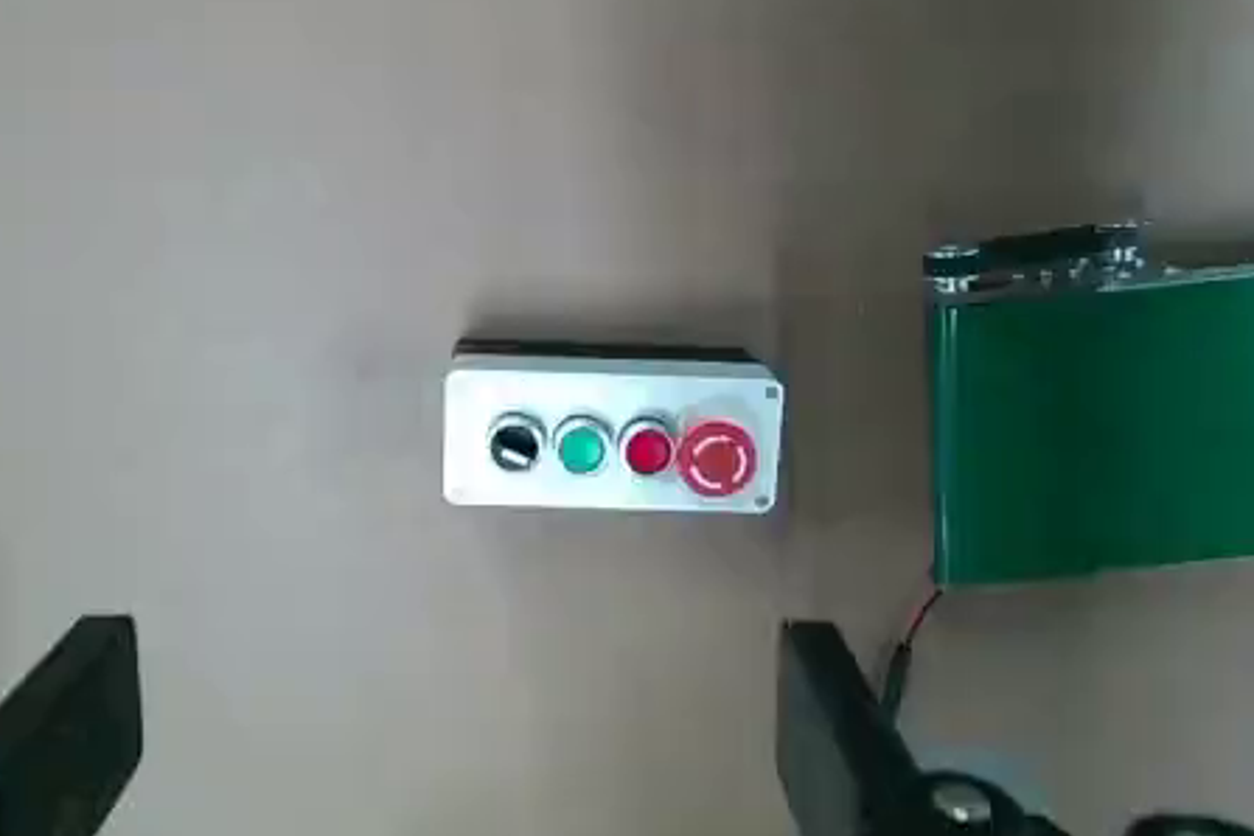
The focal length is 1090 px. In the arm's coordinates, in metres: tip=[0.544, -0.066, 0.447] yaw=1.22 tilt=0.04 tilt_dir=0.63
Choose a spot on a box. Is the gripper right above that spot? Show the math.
Box: at (610, 439)
Spot straight below the gripper: (493, 254)
Error right in the image ≈ 0.057 m
Error up in the image ≈ -0.084 m
Image right, in the arm's axes = (cos(yaw), sin(yaw)) = (cos(1.22), sin(1.22)) = (0.344, 0.939)
Image up, in the arm's axes = (-sin(yaw), cos(yaw)) = (-0.939, 0.344)
Move = error right * image right + error up * image up = 0.057 * (0.344, 0.939) + (-0.084) * (-0.939, 0.344) = (0.098, 0.025) m
New position = tip + move = (0.544, -0.066) + (0.098, 0.025) = (0.642, -0.041) m
Length of the move = sqrt(0.098^2 + 0.025^2) = 0.101 m
Lined up (within 0.02 m)? 0.101 >= 0.02, so no
